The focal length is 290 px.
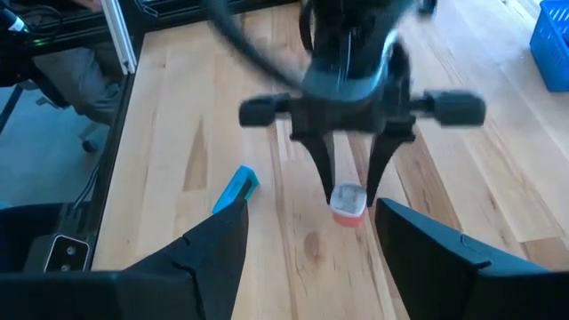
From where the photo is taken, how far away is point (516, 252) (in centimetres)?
27.2

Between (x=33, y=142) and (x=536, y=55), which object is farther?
(x=33, y=142)

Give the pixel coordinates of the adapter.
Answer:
(347,204)

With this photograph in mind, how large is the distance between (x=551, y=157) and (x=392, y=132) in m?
0.232

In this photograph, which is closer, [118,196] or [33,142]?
[118,196]

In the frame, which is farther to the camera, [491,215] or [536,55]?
[536,55]

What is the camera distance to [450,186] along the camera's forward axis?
0.314 m

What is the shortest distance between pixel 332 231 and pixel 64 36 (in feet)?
2.049

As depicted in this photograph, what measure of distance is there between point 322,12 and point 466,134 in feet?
0.827

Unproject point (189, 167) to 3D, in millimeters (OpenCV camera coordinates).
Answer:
(-131, 9, 375)

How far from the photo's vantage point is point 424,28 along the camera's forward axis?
0.448m

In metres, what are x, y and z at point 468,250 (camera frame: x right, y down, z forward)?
(0.041, 0.021, 0.066)

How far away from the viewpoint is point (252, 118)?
0.234 meters

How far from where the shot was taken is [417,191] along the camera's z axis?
1.039 ft

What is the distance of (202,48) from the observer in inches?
19.60

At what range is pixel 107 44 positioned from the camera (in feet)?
1.818

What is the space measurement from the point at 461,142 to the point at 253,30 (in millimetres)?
375

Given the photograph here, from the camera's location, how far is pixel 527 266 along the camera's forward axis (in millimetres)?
60
